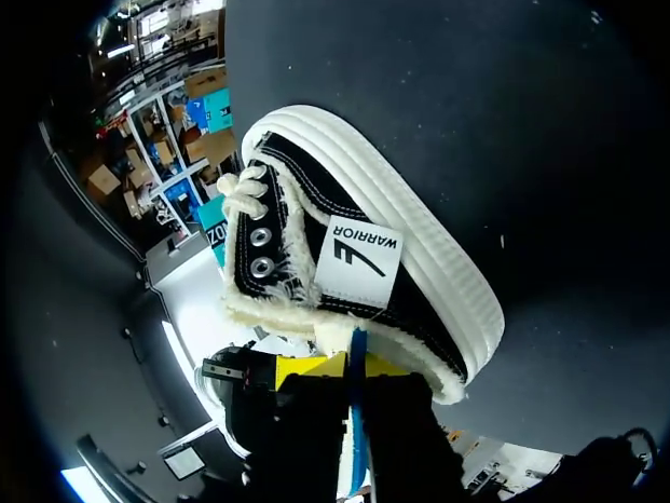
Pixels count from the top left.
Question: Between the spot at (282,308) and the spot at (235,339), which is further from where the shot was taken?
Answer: the spot at (235,339)

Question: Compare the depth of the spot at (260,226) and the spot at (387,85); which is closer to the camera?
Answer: the spot at (387,85)

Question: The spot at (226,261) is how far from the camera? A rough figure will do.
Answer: 11 cm

